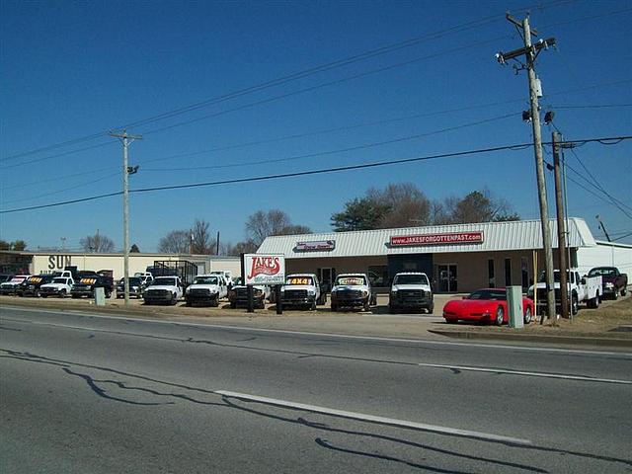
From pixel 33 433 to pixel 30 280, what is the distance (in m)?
47.9

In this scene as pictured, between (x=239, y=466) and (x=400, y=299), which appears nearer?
(x=239, y=466)

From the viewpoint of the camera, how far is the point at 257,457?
6043mm

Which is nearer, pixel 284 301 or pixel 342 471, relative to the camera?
pixel 342 471

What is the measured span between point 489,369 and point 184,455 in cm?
670

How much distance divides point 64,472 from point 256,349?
915cm

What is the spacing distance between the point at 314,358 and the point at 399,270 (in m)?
34.3

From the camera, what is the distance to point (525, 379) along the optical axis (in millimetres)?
10125

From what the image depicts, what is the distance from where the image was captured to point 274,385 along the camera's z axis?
32.4ft

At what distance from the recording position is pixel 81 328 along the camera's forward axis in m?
20.8

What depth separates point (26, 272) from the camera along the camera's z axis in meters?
77.6

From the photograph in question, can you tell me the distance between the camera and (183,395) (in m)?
9.18

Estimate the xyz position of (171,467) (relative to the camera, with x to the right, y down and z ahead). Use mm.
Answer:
(-1350, 2152, 5777)

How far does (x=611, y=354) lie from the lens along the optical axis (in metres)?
13.6

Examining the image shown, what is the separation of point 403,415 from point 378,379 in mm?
2587

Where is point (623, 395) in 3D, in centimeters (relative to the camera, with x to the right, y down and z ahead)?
(437, 225, 879)

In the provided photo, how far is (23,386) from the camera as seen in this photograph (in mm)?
10094

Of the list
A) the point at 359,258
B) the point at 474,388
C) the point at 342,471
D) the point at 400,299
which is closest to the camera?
the point at 342,471

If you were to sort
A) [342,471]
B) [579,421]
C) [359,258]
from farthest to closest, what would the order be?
1. [359,258]
2. [579,421]
3. [342,471]

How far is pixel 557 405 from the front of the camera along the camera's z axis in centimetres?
818

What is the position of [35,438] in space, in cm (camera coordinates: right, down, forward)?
(-314, 225, 691)

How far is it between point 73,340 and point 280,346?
236 inches

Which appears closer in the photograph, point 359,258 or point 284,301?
point 284,301
